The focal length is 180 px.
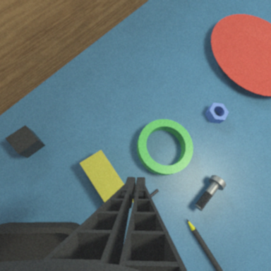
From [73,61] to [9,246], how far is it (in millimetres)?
346

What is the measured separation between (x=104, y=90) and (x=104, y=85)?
12 millimetres

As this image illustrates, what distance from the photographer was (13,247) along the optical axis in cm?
28.1

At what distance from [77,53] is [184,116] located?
0.555m

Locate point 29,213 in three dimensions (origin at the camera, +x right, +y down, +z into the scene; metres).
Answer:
(-0.167, 0.124, 0.299)

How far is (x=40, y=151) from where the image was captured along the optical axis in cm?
33.0

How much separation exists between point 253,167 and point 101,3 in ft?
2.338

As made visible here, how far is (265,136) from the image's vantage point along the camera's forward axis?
394 millimetres

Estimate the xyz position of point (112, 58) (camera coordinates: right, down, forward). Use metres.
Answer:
(-0.052, -0.173, 0.408)

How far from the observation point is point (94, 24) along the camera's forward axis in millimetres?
696

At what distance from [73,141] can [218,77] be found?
0.362 meters

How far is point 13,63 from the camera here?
0.541 meters

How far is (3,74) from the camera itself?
539 mm

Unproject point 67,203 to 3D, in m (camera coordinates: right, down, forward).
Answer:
(-0.111, 0.112, 0.310)

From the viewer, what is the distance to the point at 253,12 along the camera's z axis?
1.705 ft

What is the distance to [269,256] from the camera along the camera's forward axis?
0.317m

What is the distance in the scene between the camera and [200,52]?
1.462 feet
